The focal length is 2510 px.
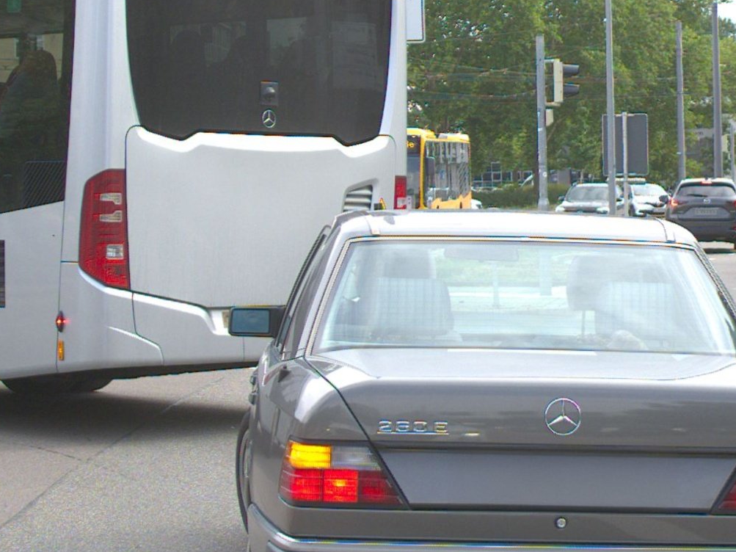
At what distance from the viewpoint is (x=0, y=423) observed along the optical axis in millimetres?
15900

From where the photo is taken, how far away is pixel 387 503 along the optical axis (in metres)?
6.62

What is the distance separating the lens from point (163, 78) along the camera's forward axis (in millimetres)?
14338

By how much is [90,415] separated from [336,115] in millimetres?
2772

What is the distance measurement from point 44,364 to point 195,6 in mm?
2276

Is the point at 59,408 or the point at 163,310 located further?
the point at 59,408

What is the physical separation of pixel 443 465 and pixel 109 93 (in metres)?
7.99

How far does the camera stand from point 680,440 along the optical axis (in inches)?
259

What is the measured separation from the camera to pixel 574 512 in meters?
6.53

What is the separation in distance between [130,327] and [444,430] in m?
7.76

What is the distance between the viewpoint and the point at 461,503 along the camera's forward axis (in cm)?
658

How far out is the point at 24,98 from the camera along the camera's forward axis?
17.6m

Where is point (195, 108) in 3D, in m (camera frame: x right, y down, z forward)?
(-0.99, -0.95, 14.44)

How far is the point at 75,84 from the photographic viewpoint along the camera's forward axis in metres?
15.1

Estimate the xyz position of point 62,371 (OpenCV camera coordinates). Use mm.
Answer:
(-1771, 552, 14616)

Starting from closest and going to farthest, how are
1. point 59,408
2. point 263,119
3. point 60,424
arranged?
1. point 263,119
2. point 60,424
3. point 59,408

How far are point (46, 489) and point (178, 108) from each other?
2.82 meters

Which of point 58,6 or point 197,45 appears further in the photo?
point 58,6

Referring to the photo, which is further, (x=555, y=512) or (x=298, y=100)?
(x=298, y=100)

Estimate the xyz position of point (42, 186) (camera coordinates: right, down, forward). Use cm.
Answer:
(-191, -53, 1481)

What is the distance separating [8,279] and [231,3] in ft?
7.18

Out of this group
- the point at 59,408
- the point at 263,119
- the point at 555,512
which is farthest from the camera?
the point at 59,408

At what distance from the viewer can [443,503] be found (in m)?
6.59
